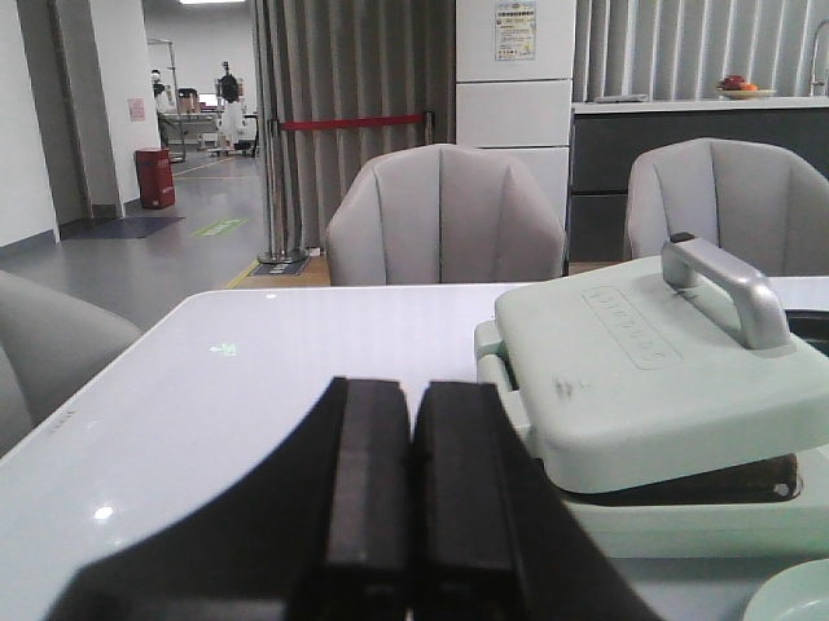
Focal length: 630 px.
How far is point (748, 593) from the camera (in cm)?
35.6
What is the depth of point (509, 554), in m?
0.072
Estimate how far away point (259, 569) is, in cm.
6.3
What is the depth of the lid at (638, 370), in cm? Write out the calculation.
True size ~ 15.4 cm
Opposite edges: (522, 399), (788, 333)
Size in pixels = sqrt((788 - 522)**2 + (399 - 333)**2) = 274 px
Depth = focal length * true size / size in pixels = 630 * 15.4 / 274 = 35.4 cm
